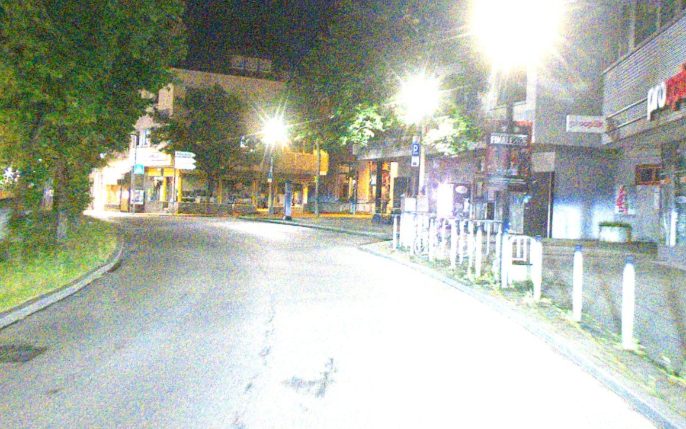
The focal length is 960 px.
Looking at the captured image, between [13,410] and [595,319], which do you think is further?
[595,319]

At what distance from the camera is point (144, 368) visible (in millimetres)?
8801

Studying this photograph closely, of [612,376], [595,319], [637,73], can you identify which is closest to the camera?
[612,376]

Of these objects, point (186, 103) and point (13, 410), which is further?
point (186, 103)

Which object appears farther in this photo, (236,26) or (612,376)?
(236,26)

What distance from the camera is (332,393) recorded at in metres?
7.68

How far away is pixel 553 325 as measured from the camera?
1100cm

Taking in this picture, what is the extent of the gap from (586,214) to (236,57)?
134 ft

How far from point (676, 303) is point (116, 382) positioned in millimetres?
8270

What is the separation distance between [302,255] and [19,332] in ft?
46.0

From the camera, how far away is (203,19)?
2875 inches

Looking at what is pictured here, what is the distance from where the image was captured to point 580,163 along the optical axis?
34.4 m

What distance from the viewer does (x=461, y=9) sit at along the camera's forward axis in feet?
108

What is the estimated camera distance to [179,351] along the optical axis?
31.8 ft

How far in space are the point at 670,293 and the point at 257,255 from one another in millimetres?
12482

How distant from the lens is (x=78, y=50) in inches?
656

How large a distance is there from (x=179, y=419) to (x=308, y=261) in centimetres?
1561

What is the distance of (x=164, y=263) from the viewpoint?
21341 millimetres

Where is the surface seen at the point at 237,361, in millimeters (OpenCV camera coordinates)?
(-994, 1330, 9269)

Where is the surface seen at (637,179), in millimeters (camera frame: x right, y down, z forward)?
(10590, -1188, 33690)

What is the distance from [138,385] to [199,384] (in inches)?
19.5

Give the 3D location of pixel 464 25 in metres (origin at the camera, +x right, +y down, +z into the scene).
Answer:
(4.28, -6.36, 33.44)

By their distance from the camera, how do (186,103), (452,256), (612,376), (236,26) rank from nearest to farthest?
(612,376), (452,256), (186,103), (236,26)
